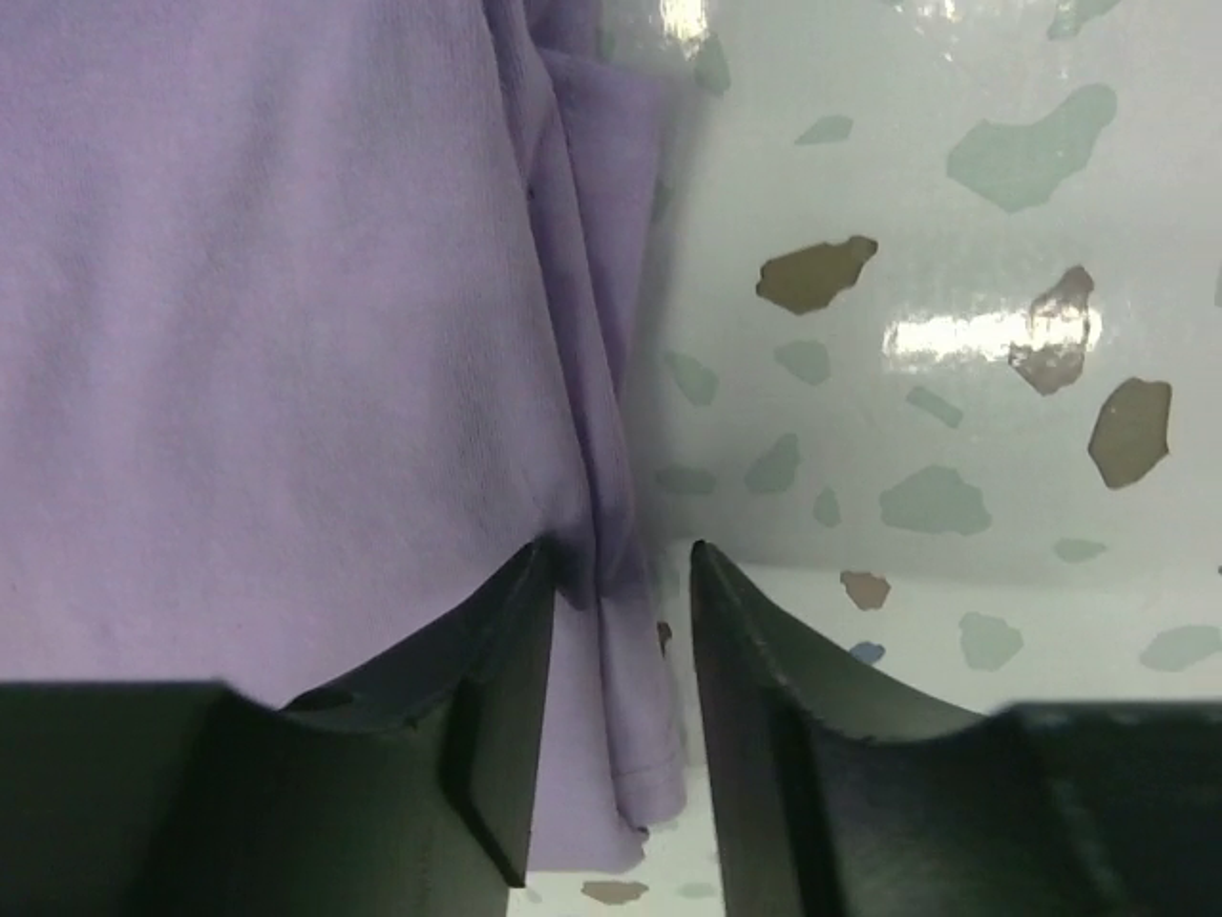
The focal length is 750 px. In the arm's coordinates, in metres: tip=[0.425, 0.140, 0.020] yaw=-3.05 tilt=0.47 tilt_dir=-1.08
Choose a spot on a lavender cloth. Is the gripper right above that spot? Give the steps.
Lavender cloth: at (319, 239)
Where the gripper would land: (619, 560)
Gap right in the image: about -0.044 m
Gap up in the image: about 0.062 m
Image right, in the arm's axes = (cos(yaw), sin(yaw)) = (cos(-3.05), sin(-3.05)) = (-0.996, -0.091)
Image up, in the arm's axes = (-sin(yaw), cos(yaw)) = (0.091, -0.996)
Move = gap right * image right + gap up * image up = -0.044 * (-0.996, -0.091) + 0.062 * (0.091, -0.996) = (0.049, -0.058) m
Target = tip + move = (0.425, 0.140) + (0.049, -0.058) = (0.474, 0.082) m
Length of the move = sqrt(0.049^2 + (-0.058)^2) = 0.076 m
Lined up (within 0.02 m)? 0.076 >= 0.02, so no
